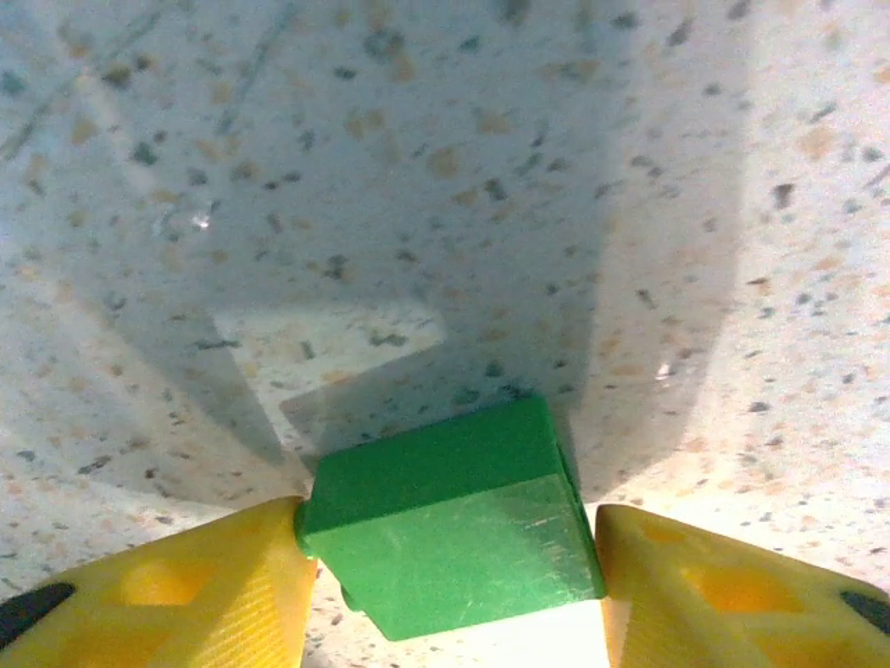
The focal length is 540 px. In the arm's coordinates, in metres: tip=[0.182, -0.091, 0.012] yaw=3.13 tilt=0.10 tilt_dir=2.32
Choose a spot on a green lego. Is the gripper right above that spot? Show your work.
Green lego: at (445, 518)
Where the gripper would land: (452, 532)
Gap right in the image ~ -0.002 m
Gap up in the image ~ 0.014 m
Image right, in the arm's axes = (cos(yaw), sin(yaw)) = (cos(3.13), sin(3.13)) = (-1.000, 0.012)
Image up, in the arm's axes = (-sin(yaw), cos(yaw)) = (-0.012, -1.000)
Move = gap right * image right + gap up * image up = -0.002 * (-1.000, 0.012) + 0.014 * (-0.012, -1.000) = (0.002, -0.014) m
Target = tip + move = (0.182, -0.091) + (0.002, -0.014) = (0.184, -0.105) m
Distance to move = sqrt(0.002**2 + (-0.014)**2) = 0.014 m
Lined up (within 0.02 m)? 0.014 < 0.02, so yes
